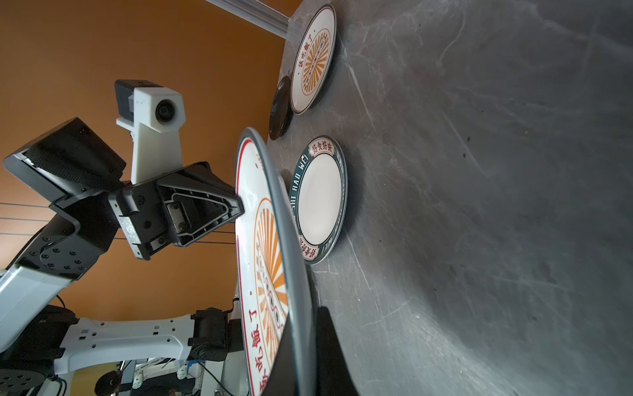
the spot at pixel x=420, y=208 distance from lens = 195 mm.
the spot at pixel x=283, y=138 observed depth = 567 mm.
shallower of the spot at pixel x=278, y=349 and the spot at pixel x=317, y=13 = The spot at pixel x=278, y=349.
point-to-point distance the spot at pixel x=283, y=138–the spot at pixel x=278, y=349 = 530 mm.
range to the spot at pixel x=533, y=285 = 126 mm.
